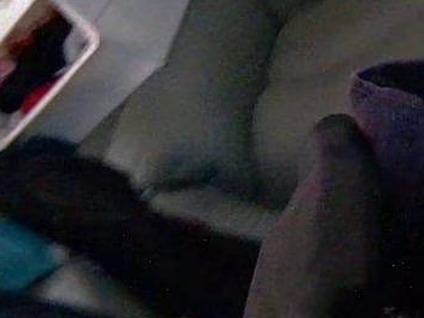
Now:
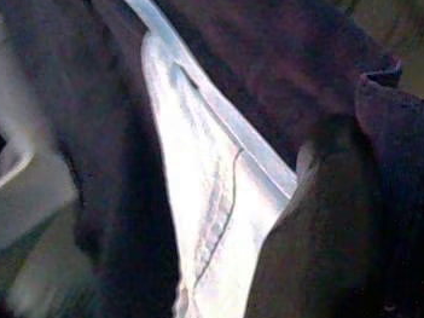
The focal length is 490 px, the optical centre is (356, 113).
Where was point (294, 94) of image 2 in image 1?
moved
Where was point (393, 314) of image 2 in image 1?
on the gripper
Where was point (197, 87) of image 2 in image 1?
out of view
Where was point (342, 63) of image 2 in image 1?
moved
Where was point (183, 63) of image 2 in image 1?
out of view
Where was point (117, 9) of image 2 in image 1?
out of view
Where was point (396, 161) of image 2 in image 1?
on the gripper
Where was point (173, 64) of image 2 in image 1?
out of view
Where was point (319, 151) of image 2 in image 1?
on the gripper
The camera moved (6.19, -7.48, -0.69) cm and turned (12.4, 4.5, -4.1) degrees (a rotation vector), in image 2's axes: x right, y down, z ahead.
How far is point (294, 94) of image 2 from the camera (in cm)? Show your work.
Match in image 1: it moved, so can't triangulate
Depth ≈ 11.8 cm
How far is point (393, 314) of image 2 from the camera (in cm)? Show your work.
Match in image 1: it moves with the camera, so can't triangulate
Depth ≈ 7.6 cm
